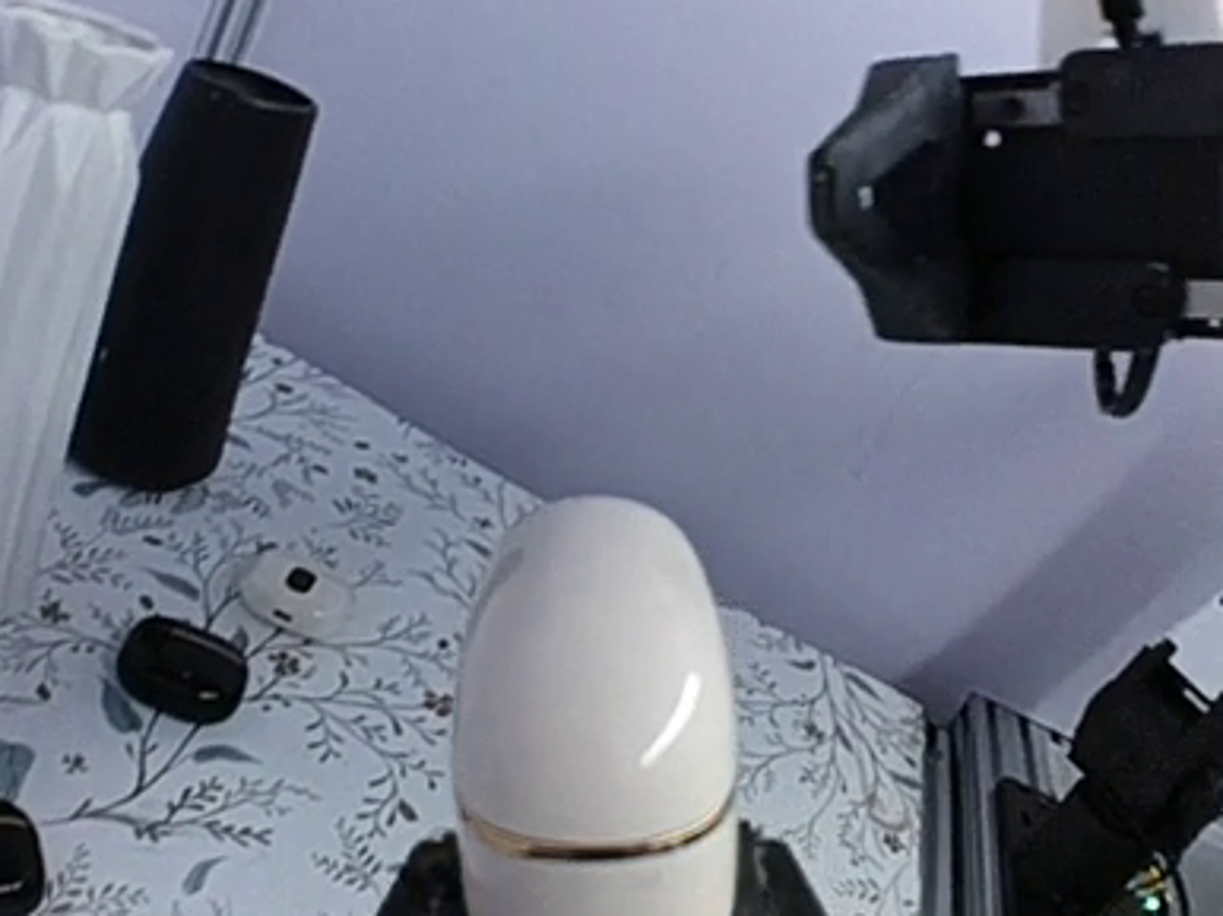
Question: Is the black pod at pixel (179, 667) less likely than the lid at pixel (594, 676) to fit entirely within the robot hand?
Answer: yes

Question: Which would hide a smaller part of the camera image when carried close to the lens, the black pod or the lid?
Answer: the lid

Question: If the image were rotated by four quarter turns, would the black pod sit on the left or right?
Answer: left

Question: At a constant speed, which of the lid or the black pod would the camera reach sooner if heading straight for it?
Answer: the lid

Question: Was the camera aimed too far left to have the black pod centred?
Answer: no

